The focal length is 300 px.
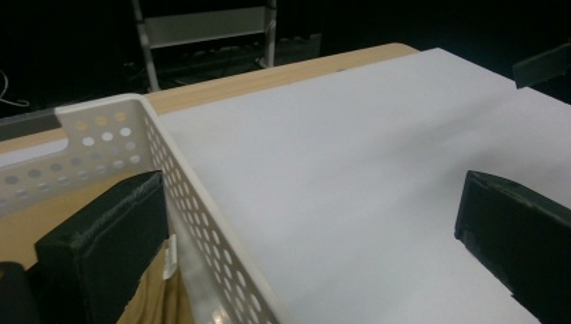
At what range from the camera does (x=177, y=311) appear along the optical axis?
0.195 m

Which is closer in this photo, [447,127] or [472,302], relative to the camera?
[472,302]

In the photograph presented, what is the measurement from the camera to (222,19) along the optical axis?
5.317ft

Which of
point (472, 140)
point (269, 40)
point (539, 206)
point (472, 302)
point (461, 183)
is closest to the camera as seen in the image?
point (539, 206)

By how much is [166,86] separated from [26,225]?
161.5 centimetres

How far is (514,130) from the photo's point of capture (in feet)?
1.386

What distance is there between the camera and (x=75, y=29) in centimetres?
119.0

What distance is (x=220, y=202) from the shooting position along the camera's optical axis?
0.283 meters

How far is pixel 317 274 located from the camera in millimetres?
237

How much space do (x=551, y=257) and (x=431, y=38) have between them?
1.156 metres

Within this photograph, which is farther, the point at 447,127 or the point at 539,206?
the point at 447,127

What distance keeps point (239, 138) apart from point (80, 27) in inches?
49.09

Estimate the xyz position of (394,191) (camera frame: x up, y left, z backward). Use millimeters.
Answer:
(-31, -116, -314)

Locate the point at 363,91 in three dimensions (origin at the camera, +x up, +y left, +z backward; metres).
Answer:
(0.111, -0.124, -0.468)

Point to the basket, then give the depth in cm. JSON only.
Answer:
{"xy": [201, 223], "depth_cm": 19.4}

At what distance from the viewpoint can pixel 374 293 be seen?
0.229 meters

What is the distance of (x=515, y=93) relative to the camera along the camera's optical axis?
0.509 m

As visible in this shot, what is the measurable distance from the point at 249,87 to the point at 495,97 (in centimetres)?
41.3
